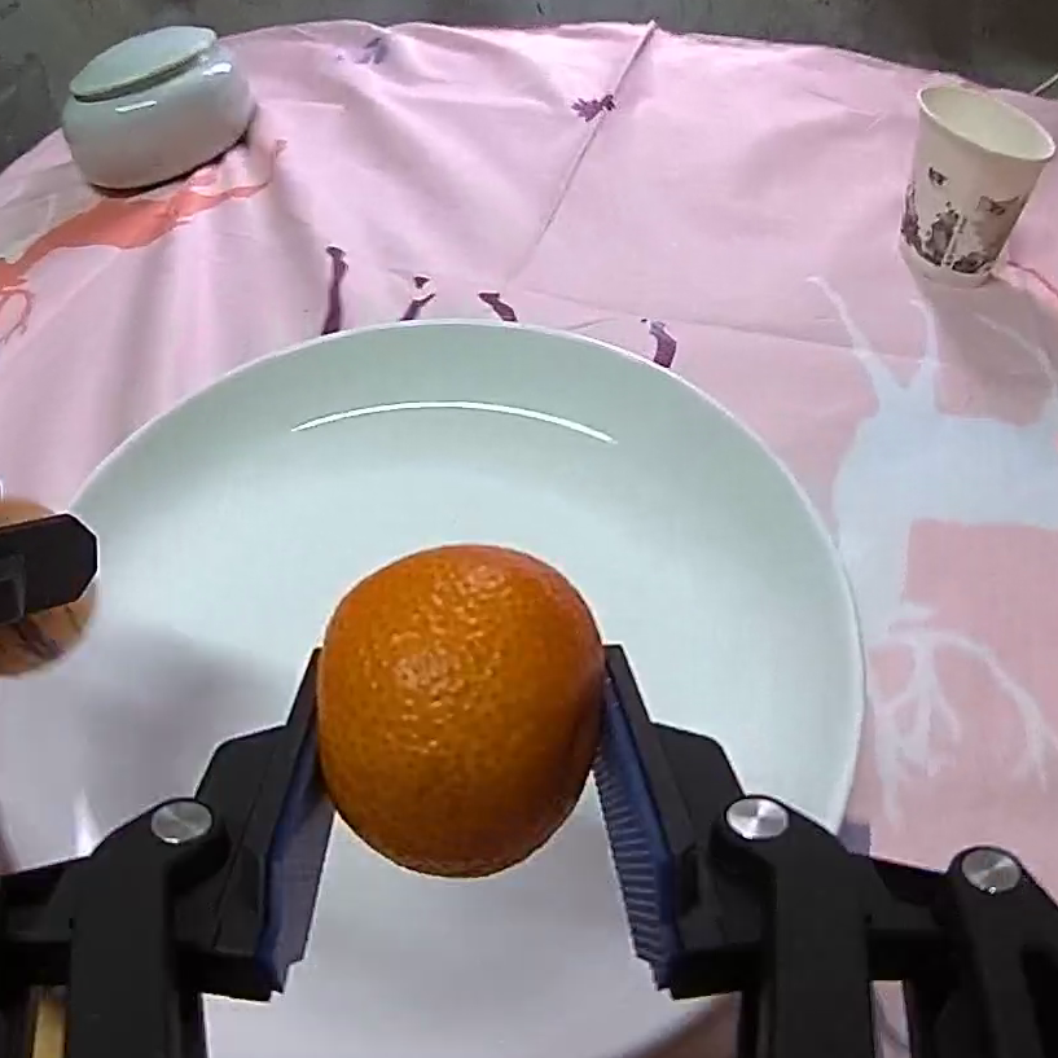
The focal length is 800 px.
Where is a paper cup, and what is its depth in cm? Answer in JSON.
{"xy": [983, 152], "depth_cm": 27.5}
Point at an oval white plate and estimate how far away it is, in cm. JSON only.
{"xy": [356, 450], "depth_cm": 28.9}
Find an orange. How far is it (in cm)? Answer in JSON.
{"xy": [465, 661], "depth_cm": 9.7}
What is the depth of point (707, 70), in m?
0.50
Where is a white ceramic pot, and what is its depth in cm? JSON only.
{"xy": [156, 105], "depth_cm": 45.1}
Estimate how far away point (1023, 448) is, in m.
0.26
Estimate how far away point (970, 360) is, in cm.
29.5
